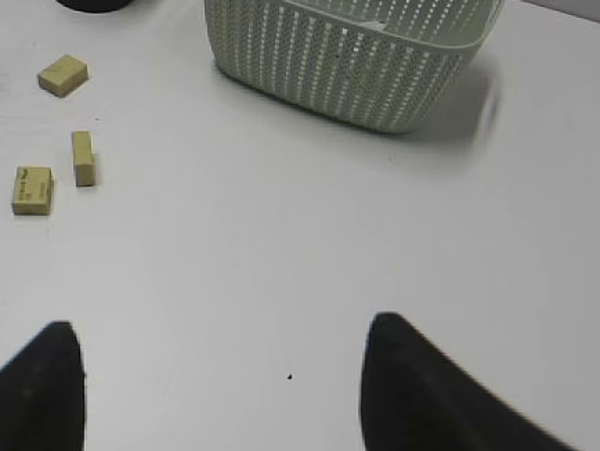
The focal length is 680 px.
Q1. wrist camera vertical offset from the gripper's centerline to the basket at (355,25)
A1. 0.011 meters up

Q2. how far left-right is the basket relative to the hand
A2. 0.088 meters to the right

Q3. How far in front of the end effector tip, along its axis, is the basket?
A3. 0.345 meters

